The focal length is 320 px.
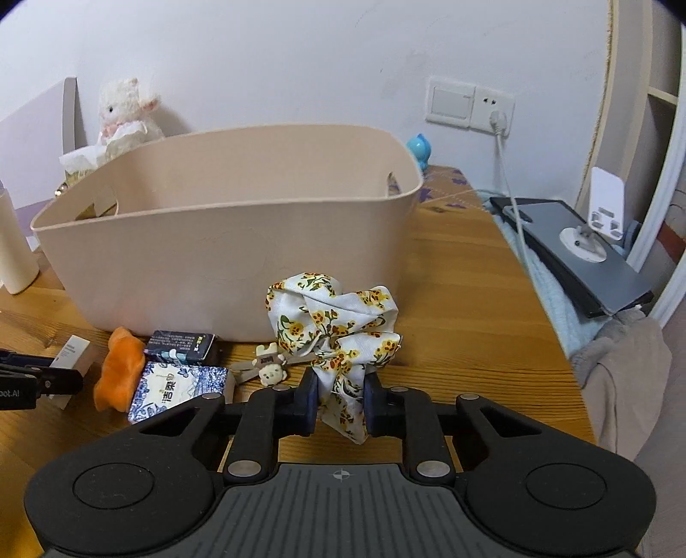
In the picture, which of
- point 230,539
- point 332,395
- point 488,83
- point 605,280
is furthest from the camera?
point 488,83

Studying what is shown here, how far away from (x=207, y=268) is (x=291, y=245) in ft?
0.172

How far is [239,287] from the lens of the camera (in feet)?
0.608

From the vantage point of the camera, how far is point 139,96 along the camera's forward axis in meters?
0.423

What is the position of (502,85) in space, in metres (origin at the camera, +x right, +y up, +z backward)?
(0.312, 0.411, -0.448)

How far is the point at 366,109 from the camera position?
0.520 meters

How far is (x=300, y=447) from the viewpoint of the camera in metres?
0.179

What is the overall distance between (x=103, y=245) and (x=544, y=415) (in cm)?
31.9

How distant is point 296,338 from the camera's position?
0.417ft

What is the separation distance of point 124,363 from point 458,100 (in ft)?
2.074

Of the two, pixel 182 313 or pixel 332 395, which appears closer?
pixel 332 395

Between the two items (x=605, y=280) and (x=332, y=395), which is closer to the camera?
(x=332, y=395)

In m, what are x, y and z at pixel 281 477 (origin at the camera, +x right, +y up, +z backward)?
(-0.011, -0.034, -0.055)

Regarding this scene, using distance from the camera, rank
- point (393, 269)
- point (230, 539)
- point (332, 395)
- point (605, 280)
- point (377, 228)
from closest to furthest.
point (230, 539) → point (332, 395) → point (377, 228) → point (393, 269) → point (605, 280)

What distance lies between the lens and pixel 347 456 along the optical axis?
0.175 m

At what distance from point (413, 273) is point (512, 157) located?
459 mm

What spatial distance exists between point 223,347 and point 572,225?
62.5cm

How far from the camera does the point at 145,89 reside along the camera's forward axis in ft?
1.374

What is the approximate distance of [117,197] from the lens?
281 mm

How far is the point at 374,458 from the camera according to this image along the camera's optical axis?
174mm

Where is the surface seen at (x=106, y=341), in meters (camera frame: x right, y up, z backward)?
(-0.205, -0.036, -0.230)

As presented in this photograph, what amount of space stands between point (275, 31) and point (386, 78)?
0.733 ft

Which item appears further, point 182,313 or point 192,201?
point 192,201
